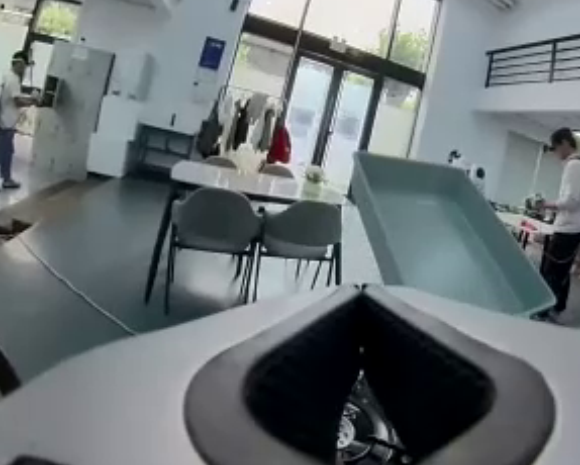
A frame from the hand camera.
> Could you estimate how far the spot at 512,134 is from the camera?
It's 483.9 centimeters away.
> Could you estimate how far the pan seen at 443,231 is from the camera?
It's 34.2 centimeters away.
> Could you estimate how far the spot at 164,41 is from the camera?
It's 369.4 centimeters away.
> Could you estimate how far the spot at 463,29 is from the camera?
It's 408.6 centimeters away.
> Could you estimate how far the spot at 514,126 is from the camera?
It's 466.0 centimeters away.
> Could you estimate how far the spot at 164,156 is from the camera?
It's 407.4 centimeters away.
